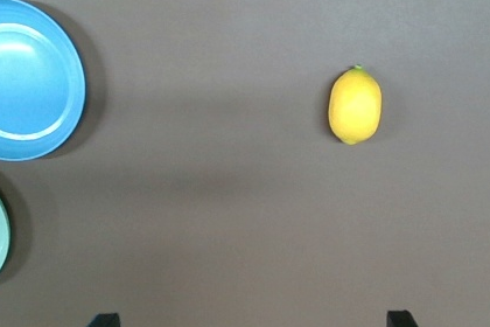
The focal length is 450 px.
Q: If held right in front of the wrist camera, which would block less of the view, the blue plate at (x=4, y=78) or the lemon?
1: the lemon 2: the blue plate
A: 1: the lemon
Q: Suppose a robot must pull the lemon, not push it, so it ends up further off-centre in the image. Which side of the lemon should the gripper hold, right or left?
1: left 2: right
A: 2: right
